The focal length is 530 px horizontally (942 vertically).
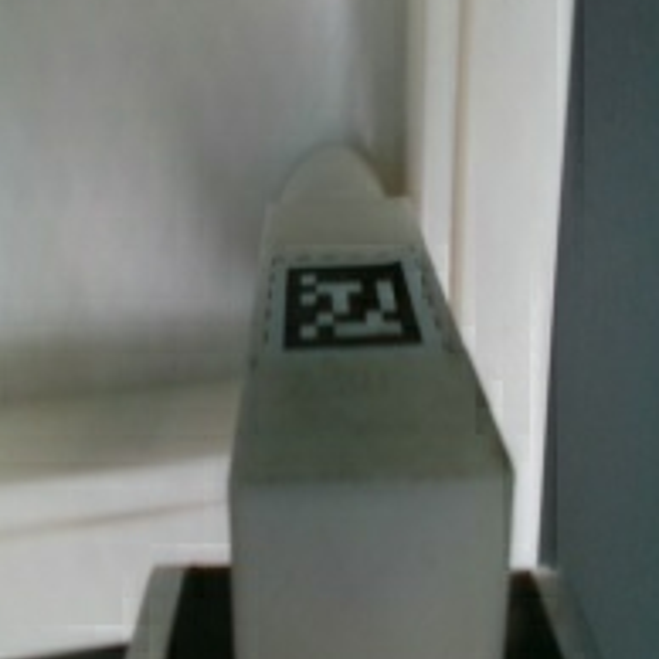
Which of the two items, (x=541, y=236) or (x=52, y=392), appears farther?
(x=52, y=392)

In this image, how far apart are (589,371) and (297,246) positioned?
109mm

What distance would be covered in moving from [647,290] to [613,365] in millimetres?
15

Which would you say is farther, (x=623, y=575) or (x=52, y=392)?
(x=623, y=575)

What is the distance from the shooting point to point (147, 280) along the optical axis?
5.80 inches

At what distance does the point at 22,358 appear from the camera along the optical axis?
0.150 meters

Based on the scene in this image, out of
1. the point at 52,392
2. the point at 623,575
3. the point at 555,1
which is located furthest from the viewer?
the point at 623,575

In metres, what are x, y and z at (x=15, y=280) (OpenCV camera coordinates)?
(-0.086, -0.008, 0.145)

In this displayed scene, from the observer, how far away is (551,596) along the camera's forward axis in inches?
3.15

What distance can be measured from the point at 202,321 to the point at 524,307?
0.279 ft

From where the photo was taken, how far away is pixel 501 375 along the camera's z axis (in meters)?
0.128

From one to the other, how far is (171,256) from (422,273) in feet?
0.277

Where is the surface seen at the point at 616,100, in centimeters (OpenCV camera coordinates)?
(7.6, -3.4, 14.3)

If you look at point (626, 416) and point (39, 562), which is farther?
point (626, 416)

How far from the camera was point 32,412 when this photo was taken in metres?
0.149

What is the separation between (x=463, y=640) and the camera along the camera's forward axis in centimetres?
6.1

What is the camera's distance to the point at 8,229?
142mm

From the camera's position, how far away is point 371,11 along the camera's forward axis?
135mm

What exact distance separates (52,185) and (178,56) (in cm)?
3.9

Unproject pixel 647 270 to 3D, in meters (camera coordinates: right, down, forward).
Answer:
(0.090, -0.009, 0.154)

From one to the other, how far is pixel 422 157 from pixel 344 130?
0.097 ft

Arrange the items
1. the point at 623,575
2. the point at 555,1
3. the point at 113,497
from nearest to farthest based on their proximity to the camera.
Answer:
the point at 555,1 < the point at 113,497 < the point at 623,575

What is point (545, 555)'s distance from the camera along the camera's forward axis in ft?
0.572
